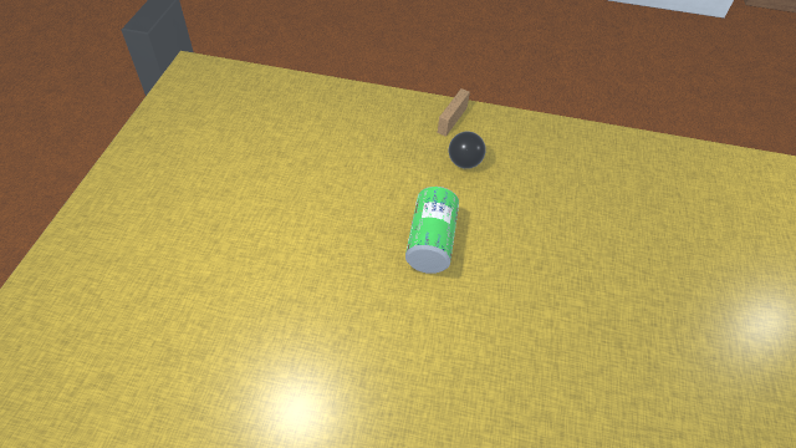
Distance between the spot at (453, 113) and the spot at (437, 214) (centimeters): 26.0
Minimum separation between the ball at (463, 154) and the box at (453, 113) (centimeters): 4.0
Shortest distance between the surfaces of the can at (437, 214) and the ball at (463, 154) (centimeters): 8.9
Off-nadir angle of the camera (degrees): 39
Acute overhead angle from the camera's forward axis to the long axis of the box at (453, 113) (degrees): 26
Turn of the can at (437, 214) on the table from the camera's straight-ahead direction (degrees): 7
